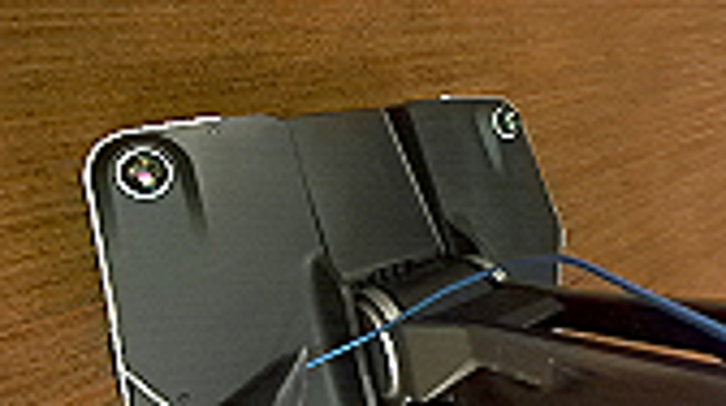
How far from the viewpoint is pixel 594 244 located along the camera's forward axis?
1.024m

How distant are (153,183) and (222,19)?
1.659ft

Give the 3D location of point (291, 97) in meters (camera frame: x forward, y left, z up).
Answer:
(0.694, 0.125, 0.188)

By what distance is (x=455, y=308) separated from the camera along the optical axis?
1.288ft

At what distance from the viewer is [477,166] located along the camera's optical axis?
615 mm

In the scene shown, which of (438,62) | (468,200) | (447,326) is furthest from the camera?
(438,62)

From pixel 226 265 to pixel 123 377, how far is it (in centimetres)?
13.9

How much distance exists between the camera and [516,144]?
26.13 inches

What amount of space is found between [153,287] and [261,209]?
138 mm

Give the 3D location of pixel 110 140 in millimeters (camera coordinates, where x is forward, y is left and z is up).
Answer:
(409, 263, 65)

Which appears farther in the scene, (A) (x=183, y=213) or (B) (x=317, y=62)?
(B) (x=317, y=62)

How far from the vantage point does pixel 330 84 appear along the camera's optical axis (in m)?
0.714

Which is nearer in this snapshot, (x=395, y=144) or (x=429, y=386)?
(x=429, y=386)

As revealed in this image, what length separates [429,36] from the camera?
2.830ft

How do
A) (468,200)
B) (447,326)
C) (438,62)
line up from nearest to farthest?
(447,326) < (468,200) < (438,62)

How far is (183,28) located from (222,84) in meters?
0.134

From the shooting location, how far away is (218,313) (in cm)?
42.2

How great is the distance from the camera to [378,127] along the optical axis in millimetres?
617

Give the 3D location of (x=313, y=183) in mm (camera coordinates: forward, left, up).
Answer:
(537, 67, 27)

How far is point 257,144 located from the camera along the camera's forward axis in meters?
0.484

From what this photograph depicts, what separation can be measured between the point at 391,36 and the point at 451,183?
38.9 centimetres

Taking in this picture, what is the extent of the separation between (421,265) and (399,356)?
0.160 metres

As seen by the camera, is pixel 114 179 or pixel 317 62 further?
pixel 317 62
